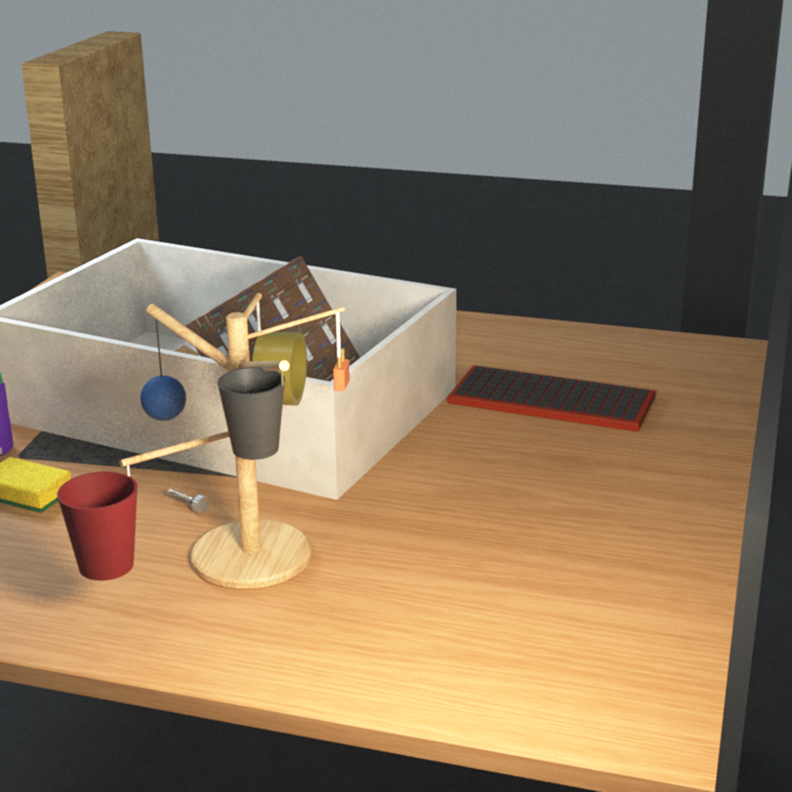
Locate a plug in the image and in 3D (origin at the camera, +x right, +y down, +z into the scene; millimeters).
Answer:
(341,373), at (-65, -27, 1645)

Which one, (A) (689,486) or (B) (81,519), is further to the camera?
(A) (689,486)

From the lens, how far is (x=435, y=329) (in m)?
2.084

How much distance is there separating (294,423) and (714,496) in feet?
1.904

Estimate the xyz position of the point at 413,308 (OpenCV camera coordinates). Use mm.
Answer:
(27, -138, 2167)

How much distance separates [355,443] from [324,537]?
16.6cm

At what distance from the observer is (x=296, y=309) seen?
7.004ft

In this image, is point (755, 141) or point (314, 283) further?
point (755, 141)

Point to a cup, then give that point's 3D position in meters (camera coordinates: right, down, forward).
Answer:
(102, 527), at (-0.322, 0.144, 1.510)

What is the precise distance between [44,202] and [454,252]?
2202 mm

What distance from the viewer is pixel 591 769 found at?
1.377 m

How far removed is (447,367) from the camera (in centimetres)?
215.4

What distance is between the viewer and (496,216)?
591.5 centimetres

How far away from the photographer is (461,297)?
16.522 feet

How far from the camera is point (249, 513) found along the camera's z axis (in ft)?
5.585

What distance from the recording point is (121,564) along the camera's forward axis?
1549 millimetres

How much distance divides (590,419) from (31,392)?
0.839 m

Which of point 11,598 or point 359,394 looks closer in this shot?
point 11,598

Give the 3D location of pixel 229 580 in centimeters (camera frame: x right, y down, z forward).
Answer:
(-20.3, 22.5, 167.3)
